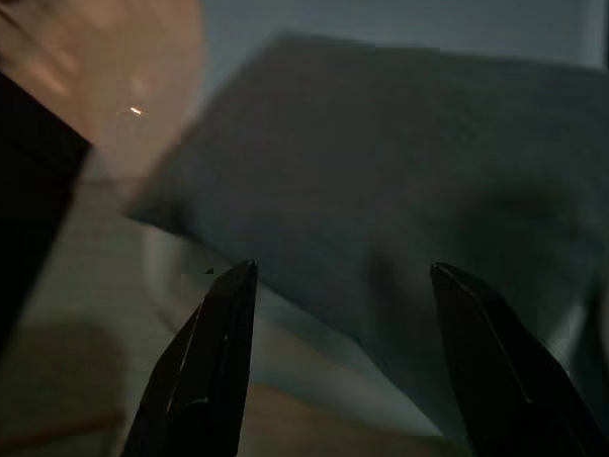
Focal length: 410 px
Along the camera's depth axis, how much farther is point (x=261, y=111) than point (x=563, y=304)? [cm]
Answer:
12.0cm
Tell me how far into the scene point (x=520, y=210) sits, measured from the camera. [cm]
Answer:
23.3cm
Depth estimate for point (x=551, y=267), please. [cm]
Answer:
22.6cm
